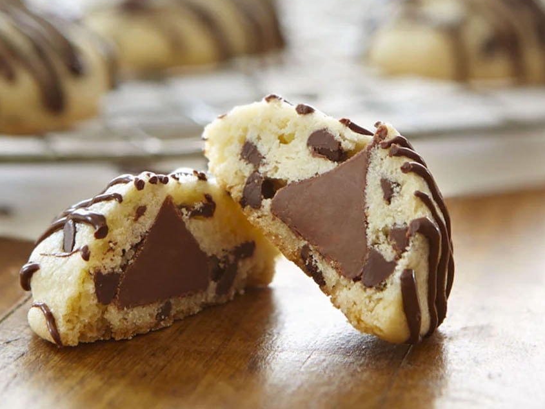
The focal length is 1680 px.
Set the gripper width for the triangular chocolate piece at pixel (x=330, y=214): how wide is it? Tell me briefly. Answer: I'd put it at 1.7 cm.
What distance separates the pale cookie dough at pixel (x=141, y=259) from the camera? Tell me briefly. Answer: Roughly 26.3 cm.
